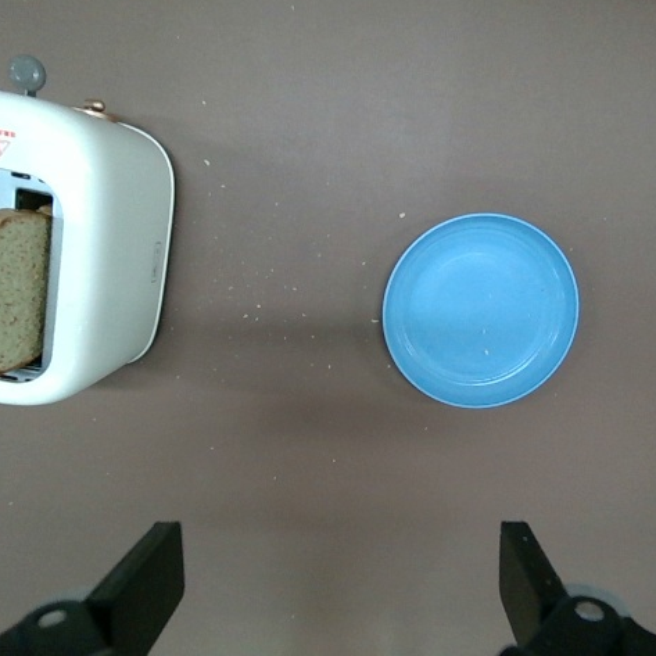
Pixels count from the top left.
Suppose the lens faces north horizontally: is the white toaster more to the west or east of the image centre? west
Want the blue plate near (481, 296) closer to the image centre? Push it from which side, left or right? right
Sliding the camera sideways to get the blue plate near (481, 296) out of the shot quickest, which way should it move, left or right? left
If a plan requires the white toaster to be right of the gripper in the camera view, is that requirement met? no
